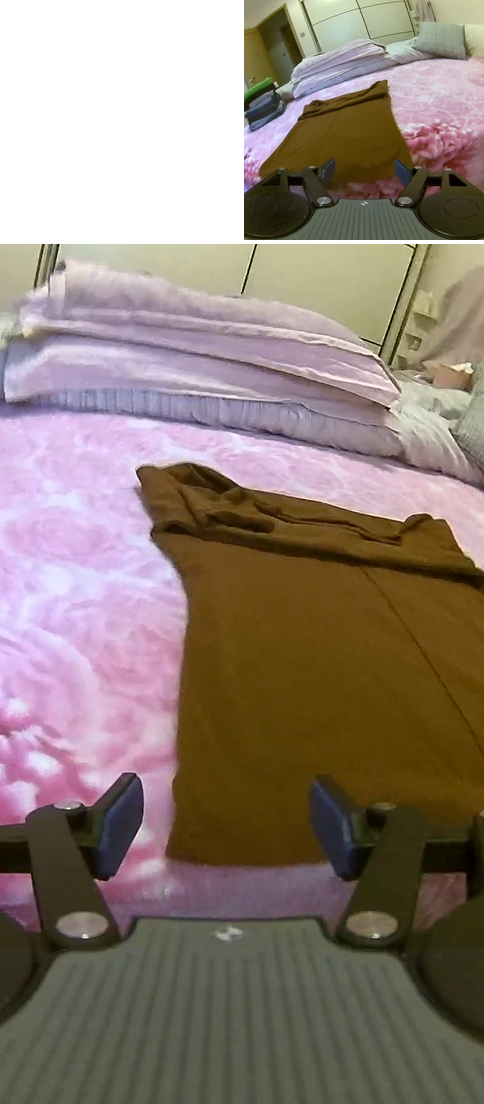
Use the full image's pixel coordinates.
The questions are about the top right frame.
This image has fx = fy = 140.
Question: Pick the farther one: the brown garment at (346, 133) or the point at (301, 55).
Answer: the point at (301, 55)

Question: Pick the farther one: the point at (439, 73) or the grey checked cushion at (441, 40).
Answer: the grey checked cushion at (441, 40)

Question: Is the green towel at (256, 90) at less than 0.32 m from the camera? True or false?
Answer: false

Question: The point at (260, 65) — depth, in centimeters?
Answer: 185 cm

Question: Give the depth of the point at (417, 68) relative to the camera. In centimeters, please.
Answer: 76 cm

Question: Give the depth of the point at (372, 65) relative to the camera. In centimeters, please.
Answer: 90 cm

